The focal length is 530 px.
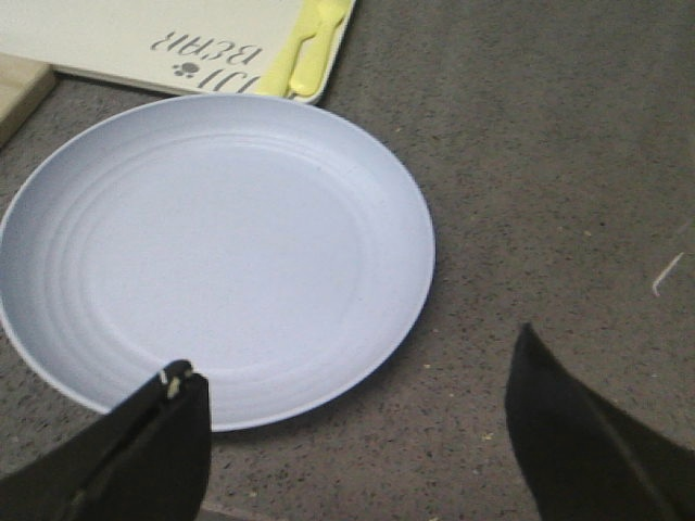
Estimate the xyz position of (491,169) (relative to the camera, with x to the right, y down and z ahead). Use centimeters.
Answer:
(10.3, -5.5, 37.5)

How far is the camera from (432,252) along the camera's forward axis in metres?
0.287

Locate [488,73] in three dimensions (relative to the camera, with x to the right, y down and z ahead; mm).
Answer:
(120, -145, 446)

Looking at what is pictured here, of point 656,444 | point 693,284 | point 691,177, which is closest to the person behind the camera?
point 656,444

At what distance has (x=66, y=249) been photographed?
30.0cm

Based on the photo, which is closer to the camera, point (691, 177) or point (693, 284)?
point (693, 284)

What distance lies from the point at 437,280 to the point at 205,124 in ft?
0.599

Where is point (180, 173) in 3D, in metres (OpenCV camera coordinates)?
(-0.105, -0.048, 0.346)

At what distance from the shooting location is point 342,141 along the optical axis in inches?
13.69

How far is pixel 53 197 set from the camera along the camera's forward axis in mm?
307

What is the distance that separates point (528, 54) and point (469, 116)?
109mm

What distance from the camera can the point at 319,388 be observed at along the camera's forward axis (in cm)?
25.0

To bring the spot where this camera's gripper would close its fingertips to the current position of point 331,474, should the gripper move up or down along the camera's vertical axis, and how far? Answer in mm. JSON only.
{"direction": "down", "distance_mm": 71}

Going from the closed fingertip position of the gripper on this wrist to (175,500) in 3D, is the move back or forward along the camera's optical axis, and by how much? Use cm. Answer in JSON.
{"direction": "back", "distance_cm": 1.8}

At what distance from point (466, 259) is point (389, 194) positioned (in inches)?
2.43

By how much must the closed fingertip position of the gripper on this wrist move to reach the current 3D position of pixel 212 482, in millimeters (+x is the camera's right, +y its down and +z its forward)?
(-61, 72, 122)

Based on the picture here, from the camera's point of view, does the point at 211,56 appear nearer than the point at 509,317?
No

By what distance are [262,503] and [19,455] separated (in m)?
0.112

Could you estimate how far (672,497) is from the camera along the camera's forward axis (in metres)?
0.063

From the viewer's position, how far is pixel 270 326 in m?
0.285

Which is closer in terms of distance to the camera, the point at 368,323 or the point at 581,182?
the point at 368,323

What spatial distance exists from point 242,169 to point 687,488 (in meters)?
0.316

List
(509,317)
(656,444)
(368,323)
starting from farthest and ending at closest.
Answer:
(509,317) > (368,323) > (656,444)

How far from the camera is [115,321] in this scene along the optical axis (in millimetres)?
283

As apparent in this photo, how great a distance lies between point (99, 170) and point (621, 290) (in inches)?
12.70

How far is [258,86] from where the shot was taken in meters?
0.402

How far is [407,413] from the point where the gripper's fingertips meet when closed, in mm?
159
